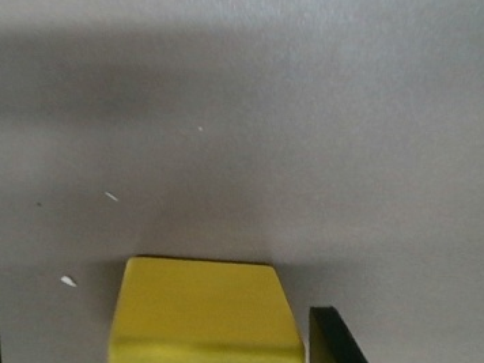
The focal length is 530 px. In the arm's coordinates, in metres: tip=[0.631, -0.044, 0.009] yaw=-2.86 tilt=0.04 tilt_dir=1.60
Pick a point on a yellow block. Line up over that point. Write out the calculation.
Yellow block: at (207, 356)
Going straight down, the gripper lands at: (155, 318)
Gap right in the picture ~ 0.016 m
Gap up in the picture ~ 0.007 m (measured in the arm's xy plane; from this camera angle, the point appears below the landing spot)
Picture right, in the arm's axes = (cos(yaw), sin(yaw)) = (cos(-2.86), sin(-2.86)) = (-0.961, -0.278)
Picture up, in the arm's axes = (-sin(yaw), cos(yaw)) = (0.278, -0.961)
Move = gap right * picture right + gap up * picture up = 0.016 * (-0.961, -0.278) + 0.007 * (0.278, -0.961) = (-0.013, -0.011) m
New position = tip + move = (0.631, -0.044) + (-0.013, -0.011) = (0.618, -0.055) m
Length of the move = sqrt((-0.013)**2 + (-0.011)**2) = 0.017 m
Lined up to begin with (within 0.02 m)? 0.017 < 0.02, so yes
